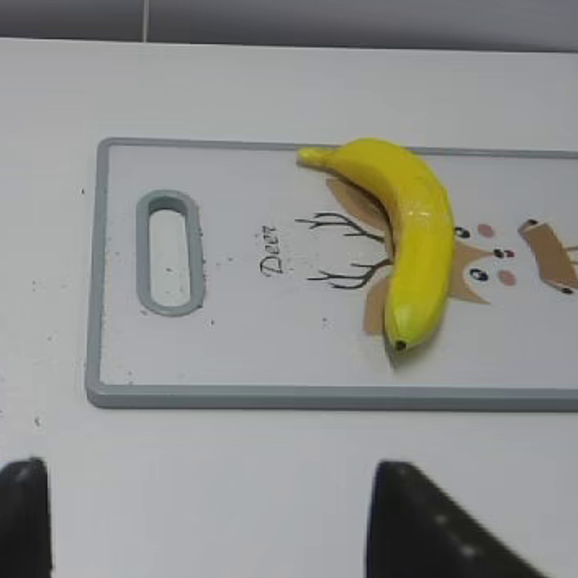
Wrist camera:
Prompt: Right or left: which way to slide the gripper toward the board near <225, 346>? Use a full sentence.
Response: Relative to the end effector, the board near <225, 346> falls on the right.

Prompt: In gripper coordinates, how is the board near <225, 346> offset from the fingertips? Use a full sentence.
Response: The TCP reaches the board near <225, 346> after a tool-frame translation of 13 mm right, 103 mm down and 309 mm forward.

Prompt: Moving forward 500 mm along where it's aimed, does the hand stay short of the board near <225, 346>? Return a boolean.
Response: false

